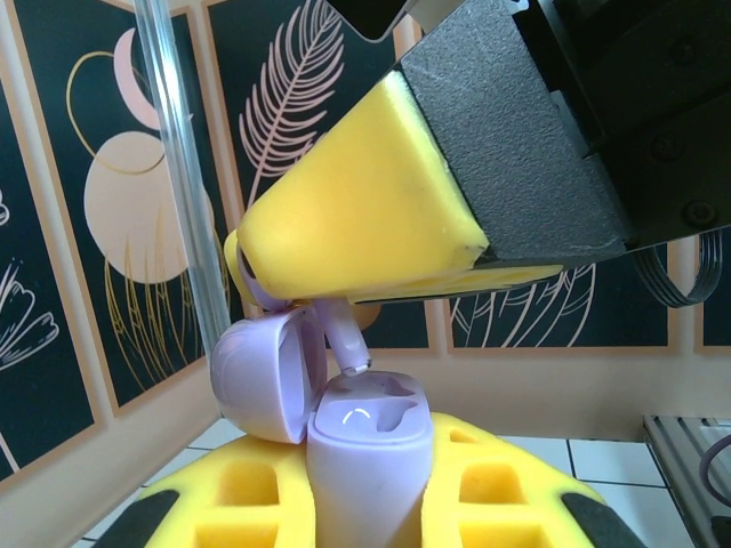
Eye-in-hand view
Prompt: Need depth of point 260,161 from the camera. I need it in centimeters. No need to be exact. Digits only.
Response: 78

Prompt: What's the z-distance of point 474,154 from the camera? I need it in centimeters. No need to be exact. Digits only.
Response: 7

Prompt: How distant is point 260,161 from point 474,154? I need it in centimeters. No need to be exact. Digits only.
Response: 76

Prompt: Judging by depth only, is point 65,49 nearer to the viewer than the lilac earbud at 346,343?
Response: no

Prompt: Please identify which of the lilac charging case at 366,457 and point 304,80 is nearest the camera.
Response: lilac charging case at 366,457

